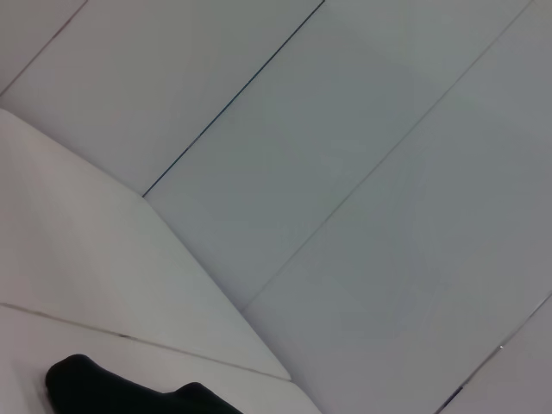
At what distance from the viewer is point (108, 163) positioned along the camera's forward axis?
44.30 inches

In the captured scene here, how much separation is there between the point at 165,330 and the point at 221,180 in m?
0.571

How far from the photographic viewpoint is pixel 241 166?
3.840 ft

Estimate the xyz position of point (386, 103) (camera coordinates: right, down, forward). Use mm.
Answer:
(243, -220, 1093)

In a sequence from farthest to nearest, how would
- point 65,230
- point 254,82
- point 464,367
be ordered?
1. point 254,82
2. point 464,367
3. point 65,230

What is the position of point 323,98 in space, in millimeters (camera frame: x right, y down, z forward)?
(119, -245, 1157)

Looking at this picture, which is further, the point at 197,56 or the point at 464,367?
the point at 197,56

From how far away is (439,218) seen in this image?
0.967 m

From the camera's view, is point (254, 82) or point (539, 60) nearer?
point (539, 60)

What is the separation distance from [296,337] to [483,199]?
0.423 metres

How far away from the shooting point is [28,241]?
0.555m

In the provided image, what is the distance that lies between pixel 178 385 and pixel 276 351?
46.3 cm

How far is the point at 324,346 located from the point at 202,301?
24.7 cm

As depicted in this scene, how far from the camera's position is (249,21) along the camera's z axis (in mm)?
1169

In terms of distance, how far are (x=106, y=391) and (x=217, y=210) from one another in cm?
78.1

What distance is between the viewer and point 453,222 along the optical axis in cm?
95.4

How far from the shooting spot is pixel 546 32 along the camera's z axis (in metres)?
1.017

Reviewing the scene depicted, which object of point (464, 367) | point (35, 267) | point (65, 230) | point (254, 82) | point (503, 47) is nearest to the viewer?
point (35, 267)

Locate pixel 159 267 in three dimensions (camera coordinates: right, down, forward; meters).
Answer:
(-0.177, 0.093, 0.848)

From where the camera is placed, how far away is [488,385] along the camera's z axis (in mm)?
840

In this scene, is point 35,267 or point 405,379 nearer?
point 35,267

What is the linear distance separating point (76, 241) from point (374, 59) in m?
0.768

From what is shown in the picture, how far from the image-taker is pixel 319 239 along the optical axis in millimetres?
1041
